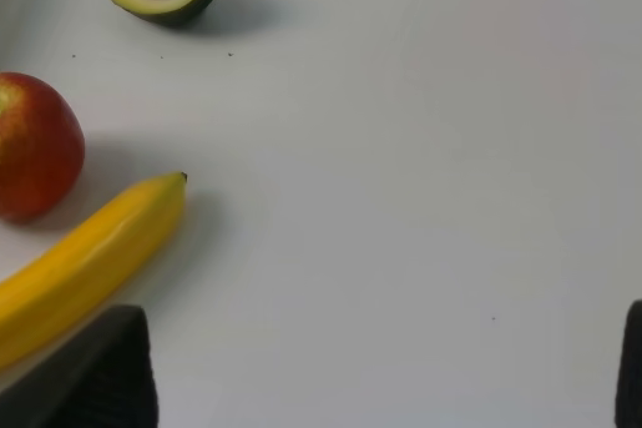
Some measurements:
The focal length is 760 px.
Does the photo show a red apple? Reply YES or NO.
Answer: YES
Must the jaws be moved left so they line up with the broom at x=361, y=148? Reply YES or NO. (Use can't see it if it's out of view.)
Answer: can't see it
Could you estimate how far the yellow banana is from the fingertips of the gripper in centimeters? (Use can't see it if it's out of view.)
Answer: 31.7 centimeters away.
